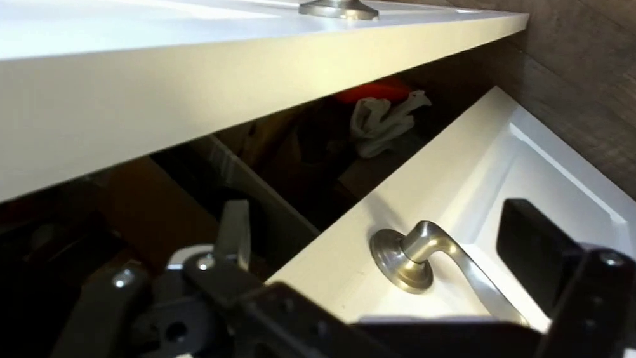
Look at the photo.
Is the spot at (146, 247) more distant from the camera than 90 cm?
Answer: No.
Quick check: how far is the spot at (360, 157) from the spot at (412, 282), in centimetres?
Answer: 85 cm.
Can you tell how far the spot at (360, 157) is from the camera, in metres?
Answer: 1.26 m.
